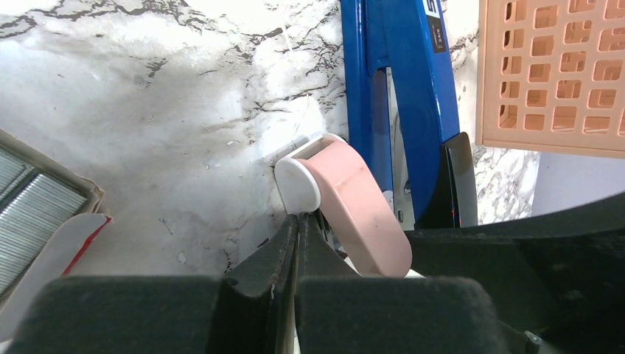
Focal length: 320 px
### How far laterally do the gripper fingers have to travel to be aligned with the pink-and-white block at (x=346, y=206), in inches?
right by 0.8 inches

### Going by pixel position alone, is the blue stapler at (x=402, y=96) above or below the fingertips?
above

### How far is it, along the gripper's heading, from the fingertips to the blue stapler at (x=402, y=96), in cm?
4.5 centimeters

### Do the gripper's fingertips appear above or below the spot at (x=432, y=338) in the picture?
above

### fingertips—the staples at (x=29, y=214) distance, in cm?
9.5 centimeters

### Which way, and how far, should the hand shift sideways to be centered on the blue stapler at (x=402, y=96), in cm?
right by 4.8 centimeters

